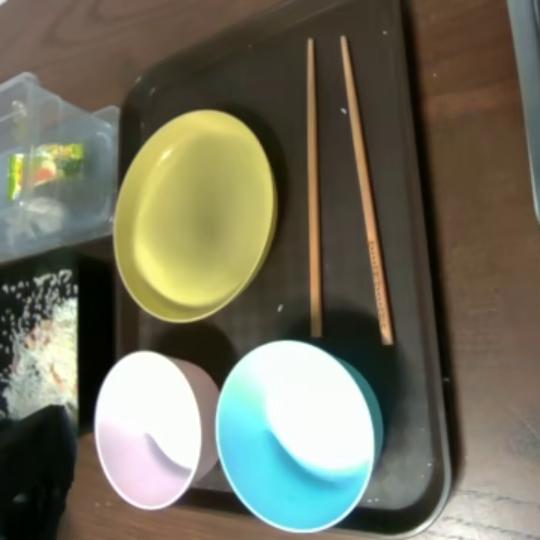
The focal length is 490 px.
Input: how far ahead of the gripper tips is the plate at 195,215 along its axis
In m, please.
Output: 0.345
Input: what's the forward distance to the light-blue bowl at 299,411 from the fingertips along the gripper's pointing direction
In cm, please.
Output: 21.1
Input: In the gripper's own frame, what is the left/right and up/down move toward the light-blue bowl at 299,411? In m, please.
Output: 0.004 to the left, 0.175 down
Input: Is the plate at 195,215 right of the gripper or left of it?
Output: left
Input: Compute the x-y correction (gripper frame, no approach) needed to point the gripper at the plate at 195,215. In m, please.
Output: 0.099 to the left, 0.068 down
